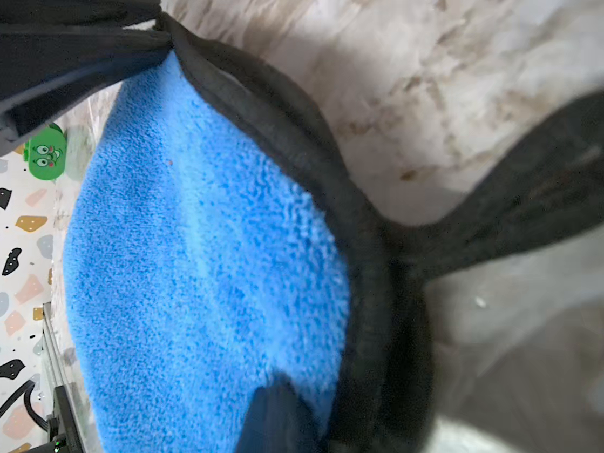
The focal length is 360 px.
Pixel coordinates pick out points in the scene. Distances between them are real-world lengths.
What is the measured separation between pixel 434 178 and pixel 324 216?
0.079 feet

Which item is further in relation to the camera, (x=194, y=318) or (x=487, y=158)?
(x=194, y=318)

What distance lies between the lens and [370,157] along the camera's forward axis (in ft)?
0.293

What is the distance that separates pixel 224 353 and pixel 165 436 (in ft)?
0.136

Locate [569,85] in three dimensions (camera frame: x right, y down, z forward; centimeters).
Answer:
(4.3, -2.1, 6.0)

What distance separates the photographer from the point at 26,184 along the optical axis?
537mm

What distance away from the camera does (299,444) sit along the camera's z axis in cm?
7.5

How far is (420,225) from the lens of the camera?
0.080m

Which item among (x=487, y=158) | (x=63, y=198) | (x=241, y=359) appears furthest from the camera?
(x=63, y=198)

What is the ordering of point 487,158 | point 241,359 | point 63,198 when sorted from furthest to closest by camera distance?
point 63,198
point 241,359
point 487,158

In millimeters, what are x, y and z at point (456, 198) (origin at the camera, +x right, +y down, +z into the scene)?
(31, -5, 74)

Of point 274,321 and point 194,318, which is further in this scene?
point 194,318

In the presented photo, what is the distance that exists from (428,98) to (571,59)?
0.080 ft

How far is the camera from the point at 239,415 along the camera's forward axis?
0.097 meters

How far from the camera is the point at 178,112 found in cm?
11.6

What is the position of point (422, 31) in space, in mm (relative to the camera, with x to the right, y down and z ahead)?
(26, -40, 78)

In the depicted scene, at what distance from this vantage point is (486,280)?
0.233ft

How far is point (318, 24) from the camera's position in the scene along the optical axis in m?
0.100

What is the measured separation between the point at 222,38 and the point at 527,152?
121 mm

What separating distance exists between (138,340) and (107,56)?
9.3 cm

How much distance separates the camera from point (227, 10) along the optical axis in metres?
0.137

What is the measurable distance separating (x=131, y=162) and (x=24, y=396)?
2.155 feet
